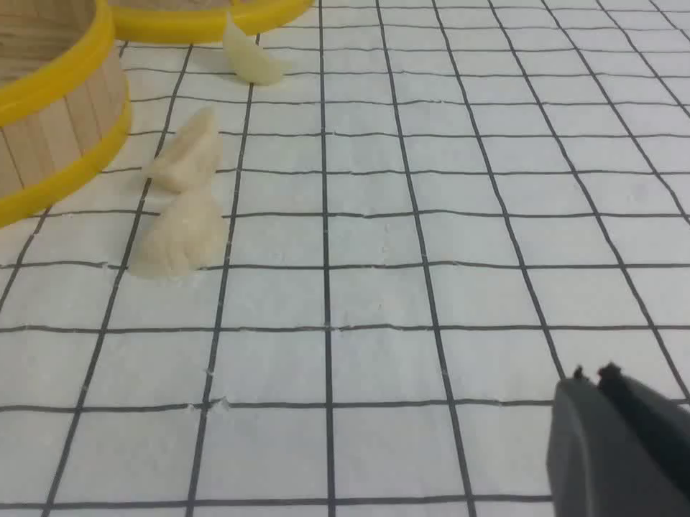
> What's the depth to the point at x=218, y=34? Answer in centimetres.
Roughly 48.5 cm from the viewpoint.
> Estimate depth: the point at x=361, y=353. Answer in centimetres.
Roughly 27.1 cm from the viewpoint.
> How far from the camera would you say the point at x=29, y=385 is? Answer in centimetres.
Maybe 25.4 cm.
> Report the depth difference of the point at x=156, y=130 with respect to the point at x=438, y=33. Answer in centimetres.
-11.7 cm, approximately.
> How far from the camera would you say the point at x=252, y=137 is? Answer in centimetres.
Somewhere near 39.1 cm.
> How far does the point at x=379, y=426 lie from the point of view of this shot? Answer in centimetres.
24.5 cm.
